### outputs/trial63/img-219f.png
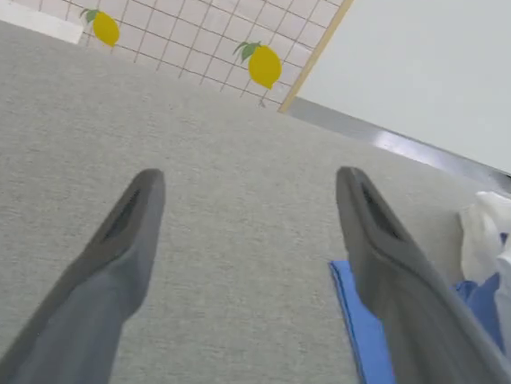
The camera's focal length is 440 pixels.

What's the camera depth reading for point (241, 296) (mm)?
247 mm.
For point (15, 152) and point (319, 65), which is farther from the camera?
Point (319, 65).
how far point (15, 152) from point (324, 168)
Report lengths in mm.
250 mm.
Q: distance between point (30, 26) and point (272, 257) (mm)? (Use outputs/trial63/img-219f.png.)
701 mm.
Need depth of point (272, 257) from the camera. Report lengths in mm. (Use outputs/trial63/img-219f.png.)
280 mm.
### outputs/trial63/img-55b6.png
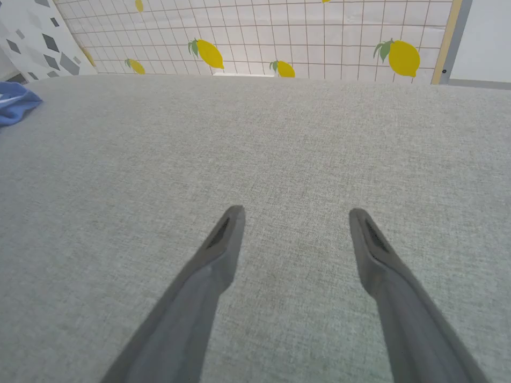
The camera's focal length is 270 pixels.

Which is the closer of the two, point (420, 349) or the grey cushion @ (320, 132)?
Point (420, 349).
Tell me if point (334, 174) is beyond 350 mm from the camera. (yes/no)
No.
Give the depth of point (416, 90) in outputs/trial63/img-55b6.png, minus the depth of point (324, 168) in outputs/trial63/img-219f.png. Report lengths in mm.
-160 mm.
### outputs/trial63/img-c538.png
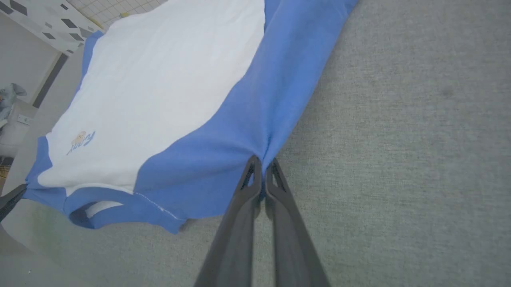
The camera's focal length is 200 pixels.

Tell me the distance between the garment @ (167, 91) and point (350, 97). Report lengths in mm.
202 mm.
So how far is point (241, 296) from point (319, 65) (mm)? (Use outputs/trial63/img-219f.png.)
1012 mm.
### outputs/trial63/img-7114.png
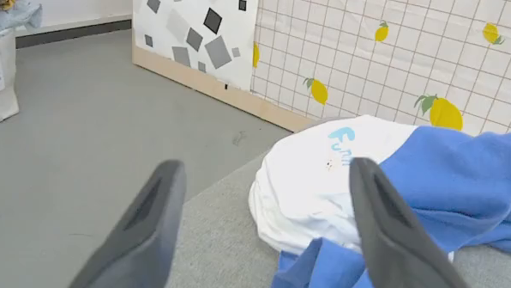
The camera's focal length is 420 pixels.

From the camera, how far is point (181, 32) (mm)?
1401 mm.
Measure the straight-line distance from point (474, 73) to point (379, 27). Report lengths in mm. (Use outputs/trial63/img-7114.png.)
242 mm.
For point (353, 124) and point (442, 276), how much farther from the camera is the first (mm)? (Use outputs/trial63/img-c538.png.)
49 mm.
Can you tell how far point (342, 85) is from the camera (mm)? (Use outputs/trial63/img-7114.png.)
1136 mm.
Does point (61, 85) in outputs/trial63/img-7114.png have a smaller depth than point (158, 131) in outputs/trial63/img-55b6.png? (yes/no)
No.
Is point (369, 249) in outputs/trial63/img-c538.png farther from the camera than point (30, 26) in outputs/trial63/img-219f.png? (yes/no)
No.
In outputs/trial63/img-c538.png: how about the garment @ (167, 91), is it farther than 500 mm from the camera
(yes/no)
No.
